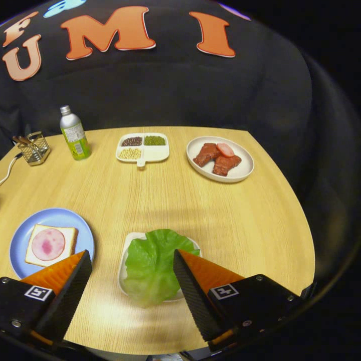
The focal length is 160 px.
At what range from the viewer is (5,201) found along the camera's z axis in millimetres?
278

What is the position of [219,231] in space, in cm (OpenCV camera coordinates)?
(8.4, 11.3, 30.9)

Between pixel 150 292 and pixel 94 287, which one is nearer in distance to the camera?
pixel 150 292

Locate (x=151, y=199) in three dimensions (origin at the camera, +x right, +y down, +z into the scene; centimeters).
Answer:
(-6.4, 4.8, 35.7)

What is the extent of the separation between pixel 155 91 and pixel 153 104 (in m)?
0.07

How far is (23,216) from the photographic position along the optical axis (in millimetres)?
262

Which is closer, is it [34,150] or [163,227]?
[163,227]

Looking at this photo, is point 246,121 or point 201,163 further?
point 246,121

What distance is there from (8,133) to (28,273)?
42.55 inches

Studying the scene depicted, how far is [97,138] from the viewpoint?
55.5cm

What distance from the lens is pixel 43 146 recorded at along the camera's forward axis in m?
0.43

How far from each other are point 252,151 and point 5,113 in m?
1.36

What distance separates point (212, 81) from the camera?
53.4 cm

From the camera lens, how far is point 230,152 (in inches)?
17.97

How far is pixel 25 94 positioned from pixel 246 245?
3.794 ft

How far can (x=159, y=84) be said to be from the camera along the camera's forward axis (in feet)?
1.76

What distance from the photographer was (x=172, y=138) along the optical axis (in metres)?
0.56
